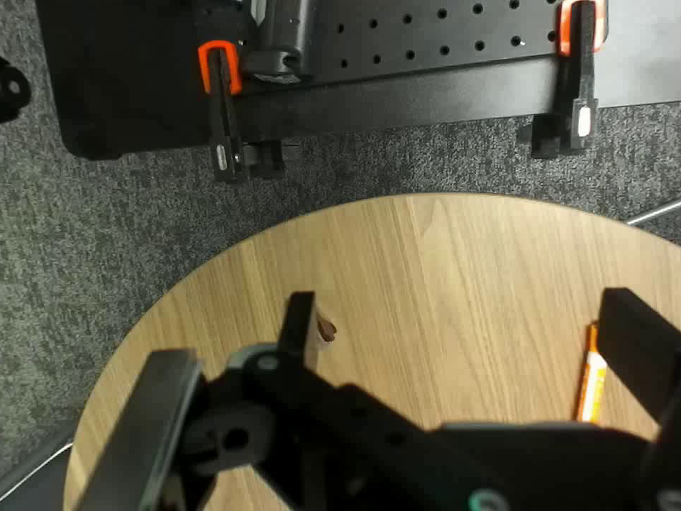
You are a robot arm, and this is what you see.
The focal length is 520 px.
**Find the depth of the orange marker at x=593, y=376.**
Around 0.484 meters

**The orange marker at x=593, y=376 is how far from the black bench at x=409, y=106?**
Around 0.308 meters

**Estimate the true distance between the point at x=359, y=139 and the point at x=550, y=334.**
Around 0.838 meters

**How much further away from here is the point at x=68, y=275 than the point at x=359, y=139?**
Around 0.258 meters

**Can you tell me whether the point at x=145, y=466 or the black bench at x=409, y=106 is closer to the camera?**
The point at x=145, y=466

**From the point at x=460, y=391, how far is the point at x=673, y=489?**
Around 0.475 meters

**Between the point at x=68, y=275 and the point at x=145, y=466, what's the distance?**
Around 1.586 meters

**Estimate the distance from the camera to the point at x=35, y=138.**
Around 1.425 meters

